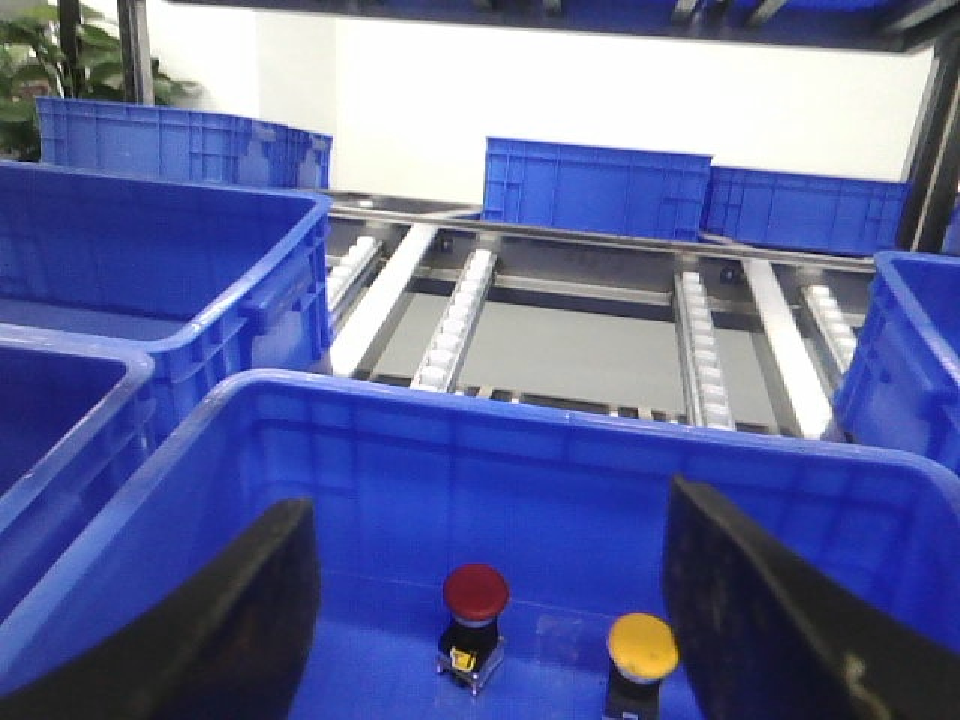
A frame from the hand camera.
Input: If you swept your gaze across the photo from one side edge to the other, which edge, left or right, should you start from to reach the yellow button at (641, 645) as late as possible?
Options: left | right
Output: left
Input: Which way does the yellow button at (641, 645) travel if it's shoved inward, toward the photo's middle, right or left?
Options: right | left
Output: left
